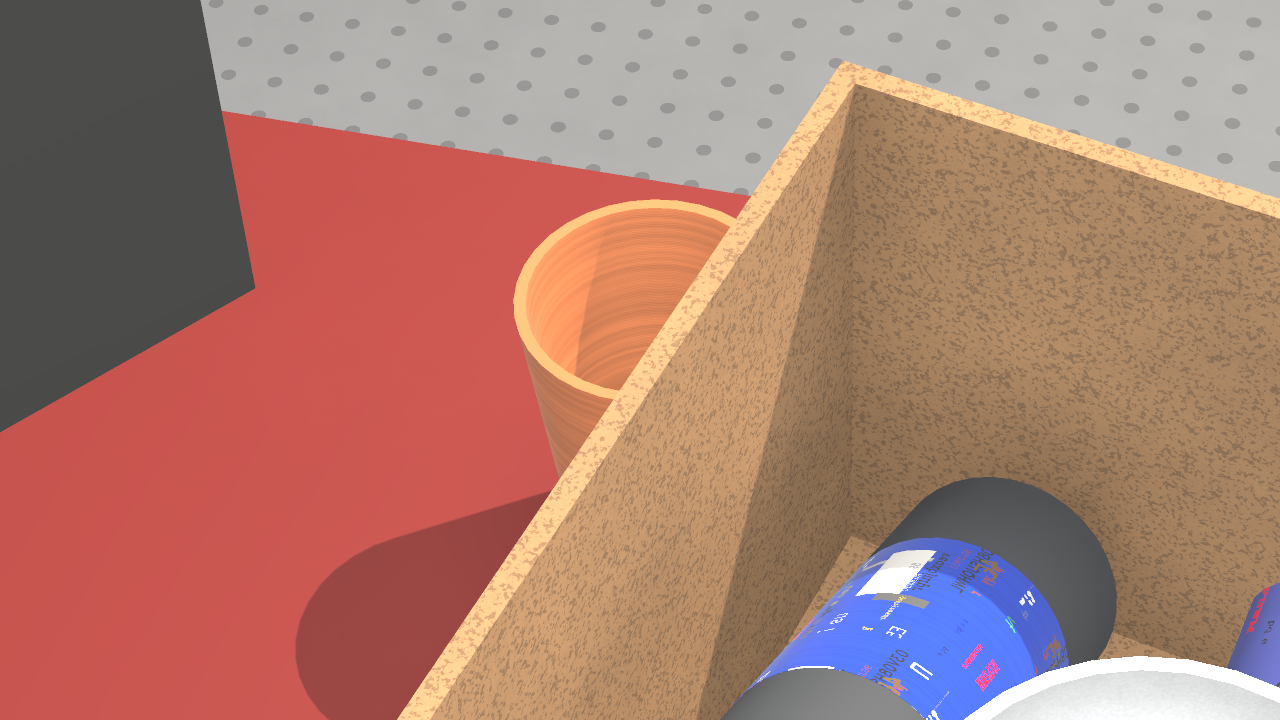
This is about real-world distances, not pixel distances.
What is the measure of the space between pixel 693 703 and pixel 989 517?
85mm

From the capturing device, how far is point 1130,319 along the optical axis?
0.768 m

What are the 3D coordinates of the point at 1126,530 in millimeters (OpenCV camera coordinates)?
(122, 43, 823)

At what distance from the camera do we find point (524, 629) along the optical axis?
674 millimetres

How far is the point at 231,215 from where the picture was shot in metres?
0.727

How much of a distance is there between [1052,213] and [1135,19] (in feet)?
4.040

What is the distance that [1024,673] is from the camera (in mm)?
762

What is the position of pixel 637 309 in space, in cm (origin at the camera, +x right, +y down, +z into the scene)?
(-0.1, -1.3, 86.3)

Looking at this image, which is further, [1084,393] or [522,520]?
[522,520]

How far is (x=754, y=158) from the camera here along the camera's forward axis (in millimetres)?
1894

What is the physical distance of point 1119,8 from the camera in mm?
1965

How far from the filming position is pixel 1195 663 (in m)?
0.650

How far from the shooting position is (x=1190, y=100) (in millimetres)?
1911

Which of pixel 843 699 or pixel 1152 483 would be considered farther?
pixel 1152 483

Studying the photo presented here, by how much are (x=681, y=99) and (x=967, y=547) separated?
1163 millimetres

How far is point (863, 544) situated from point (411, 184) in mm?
193

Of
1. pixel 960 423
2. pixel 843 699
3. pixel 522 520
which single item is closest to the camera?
pixel 843 699

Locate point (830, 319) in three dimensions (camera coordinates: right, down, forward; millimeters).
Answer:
(46, -10, 799)

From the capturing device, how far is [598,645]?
2.362ft

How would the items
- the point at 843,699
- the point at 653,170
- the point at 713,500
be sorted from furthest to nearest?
the point at 653,170
the point at 713,500
the point at 843,699

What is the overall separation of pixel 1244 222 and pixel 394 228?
0.317m

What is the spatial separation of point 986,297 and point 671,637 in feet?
0.367

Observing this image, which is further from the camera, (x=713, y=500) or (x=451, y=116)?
(x=451, y=116)
